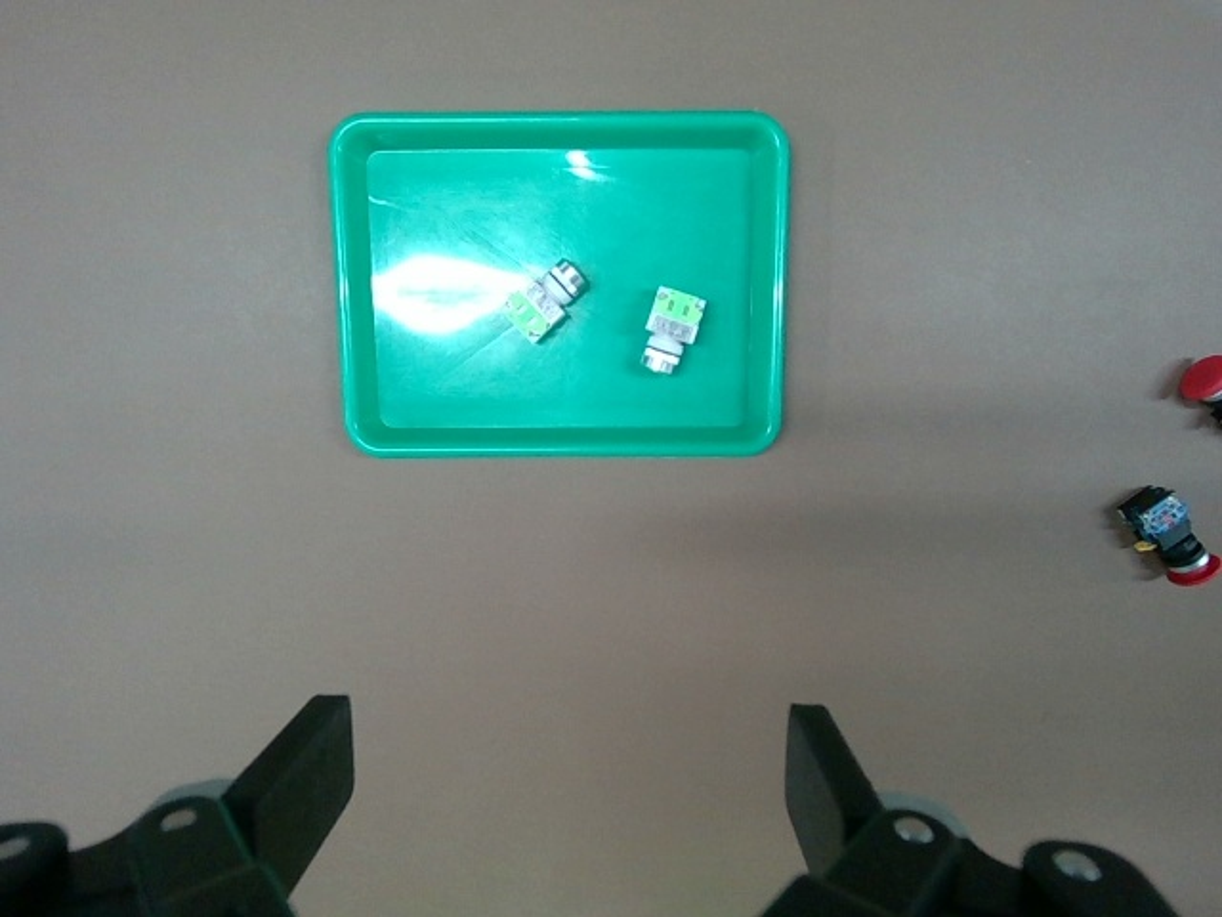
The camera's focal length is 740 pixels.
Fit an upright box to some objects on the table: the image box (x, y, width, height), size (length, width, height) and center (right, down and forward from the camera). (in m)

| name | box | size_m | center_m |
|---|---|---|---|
| green plastic tray | [330, 113, 459, 344] | [0.334, 0.253, 0.022] | [-0.038, -0.127, 0.569] |

